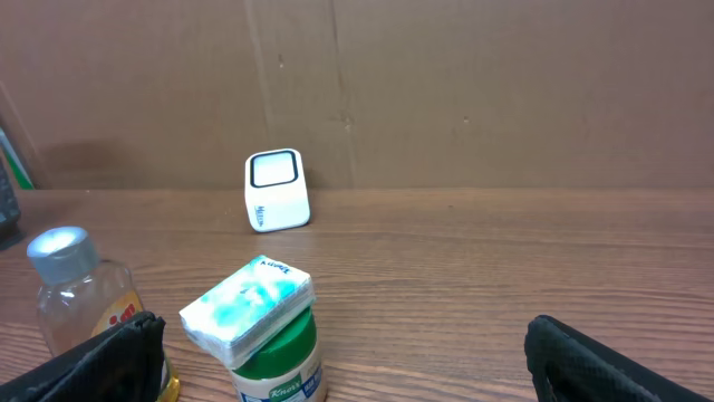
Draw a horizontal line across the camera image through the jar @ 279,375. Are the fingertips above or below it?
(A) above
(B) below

(A)

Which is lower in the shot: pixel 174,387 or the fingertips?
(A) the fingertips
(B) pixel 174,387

(B)

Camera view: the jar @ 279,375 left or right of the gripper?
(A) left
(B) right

(A)

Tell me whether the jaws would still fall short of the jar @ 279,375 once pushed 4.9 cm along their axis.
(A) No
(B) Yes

(B)

